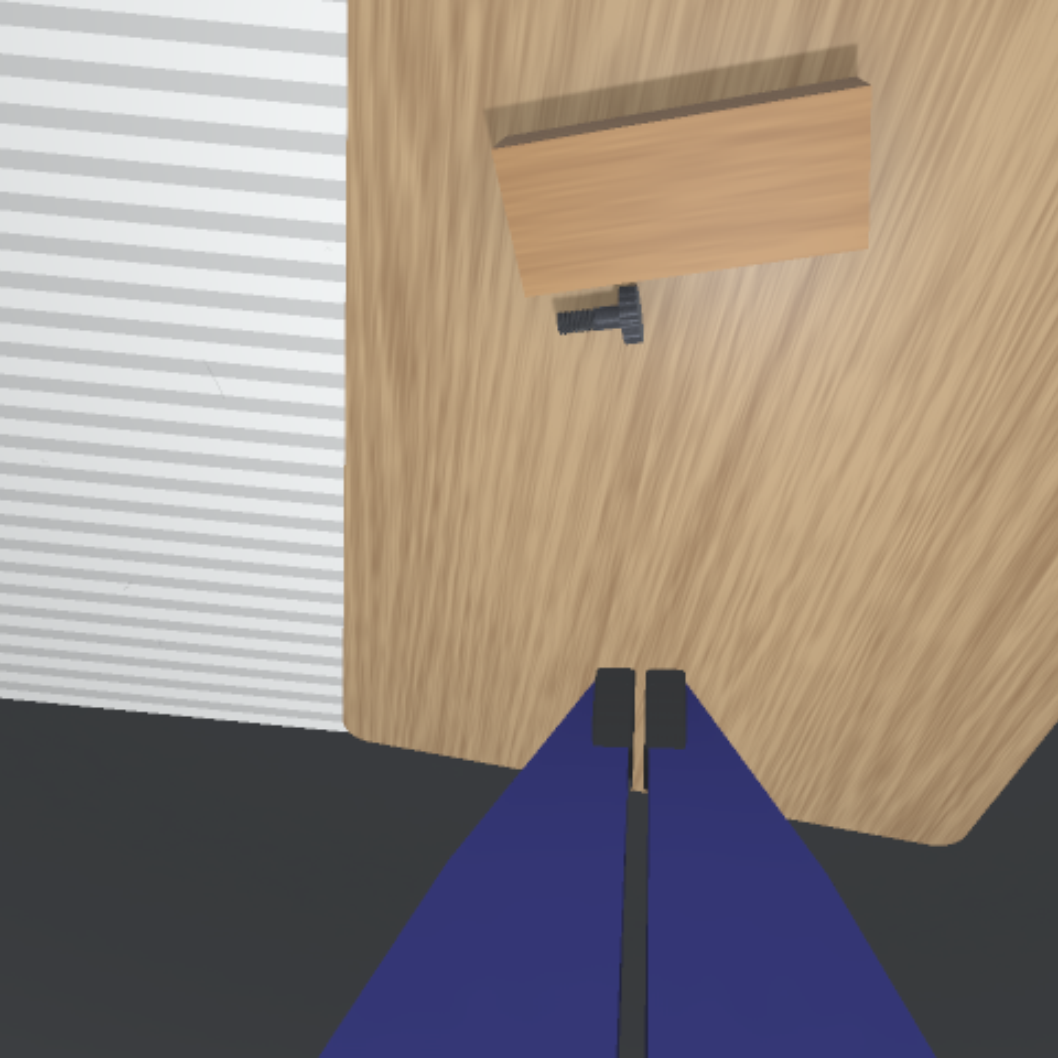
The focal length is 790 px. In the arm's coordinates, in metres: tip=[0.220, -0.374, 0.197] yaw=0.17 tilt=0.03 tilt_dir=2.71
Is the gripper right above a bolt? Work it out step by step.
Bolt: at (609, 318)
Where the gripper would land: (662, 277)
Error right in the picture: about -0.022 m
Error up in the picture: about -0.022 m
Picture right, in the arm's axes = (cos(yaw), sin(yaw)) = (cos(0.17), sin(0.17)) = (0.986, 0.169)
Picture up, in the arm's axes = (-sin(yaw), cos(yaw)) = (-0.169, 0.986)
Move = error right * picture right + error up * picture up = -0.022 * (0.986, 0.169) + (-0.022) * (-0.169, 0.986) = (-0.018, -0.025) m
Target = tip + move = (0.220, -0.374) + (-0.018, -0.025) = (0.202, -0.399) m
Length of the move = sqrt((-0.018)^2 + (-0.025)^2) = 0.031 m
Lined up (within 0.02 m)? 0.031 >= 0.02, so no
